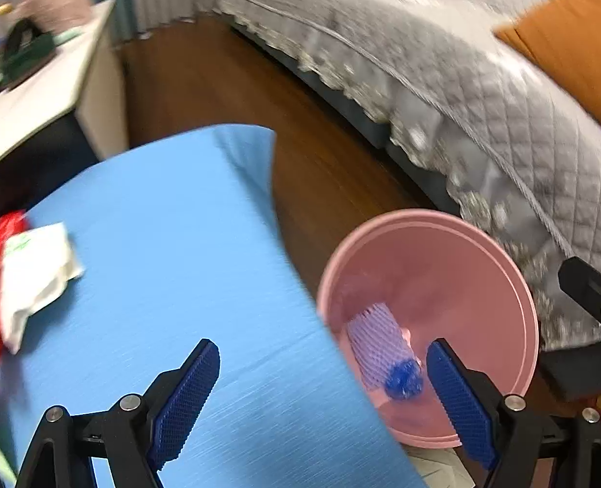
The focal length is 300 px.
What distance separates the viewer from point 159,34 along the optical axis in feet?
4.528

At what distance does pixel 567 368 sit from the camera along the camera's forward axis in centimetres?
36.6

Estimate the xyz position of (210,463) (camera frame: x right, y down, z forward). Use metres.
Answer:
(-0.067, 0.152, 0.162)

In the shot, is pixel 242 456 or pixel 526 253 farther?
pixel 526 253

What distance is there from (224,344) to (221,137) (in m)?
0.251

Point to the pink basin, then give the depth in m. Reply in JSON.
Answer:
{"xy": [525, 304], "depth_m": 0.265}

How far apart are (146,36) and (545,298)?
2.260 meters

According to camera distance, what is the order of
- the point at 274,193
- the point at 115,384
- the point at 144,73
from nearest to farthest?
the point at 115,384
the point at 274,193
the point at 144,73

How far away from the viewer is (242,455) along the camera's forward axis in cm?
16.6

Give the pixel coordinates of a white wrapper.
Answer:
(35,280)

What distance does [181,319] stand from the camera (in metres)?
0.215

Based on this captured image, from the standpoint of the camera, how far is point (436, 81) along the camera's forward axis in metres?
0.416

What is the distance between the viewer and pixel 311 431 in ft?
0.579

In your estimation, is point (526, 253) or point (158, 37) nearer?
point (526, 253)

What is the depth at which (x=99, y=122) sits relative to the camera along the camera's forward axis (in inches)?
12.50

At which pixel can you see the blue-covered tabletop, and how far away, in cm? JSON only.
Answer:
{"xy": [168, 256], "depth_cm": 24.2}

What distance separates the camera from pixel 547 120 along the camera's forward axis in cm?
27.4

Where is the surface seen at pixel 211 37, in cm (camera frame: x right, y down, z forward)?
(-48.7, -109.3, 125.2)

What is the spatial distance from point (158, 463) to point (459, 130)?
0.542 meters

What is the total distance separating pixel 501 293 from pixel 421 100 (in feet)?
1.195
